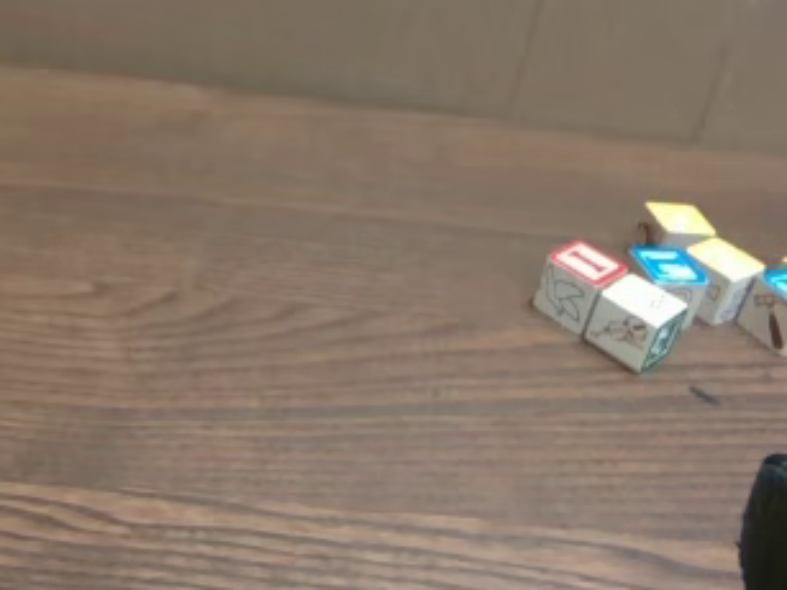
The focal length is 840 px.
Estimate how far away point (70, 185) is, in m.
0.476
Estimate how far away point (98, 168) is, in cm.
49.8
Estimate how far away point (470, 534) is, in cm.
30.0
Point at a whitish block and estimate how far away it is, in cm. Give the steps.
Pixel: (639, 316)
Endpoints: (597, 301), (672, 344)
Size in pixels = √((672 − 597)² + (344 − 301)²) = 86 px
Actual size ≈ 3.9 cm
Distance from the camera = focal length × actual size / size in pixels = 840 × 3.9 / 86 = 38.1 cm
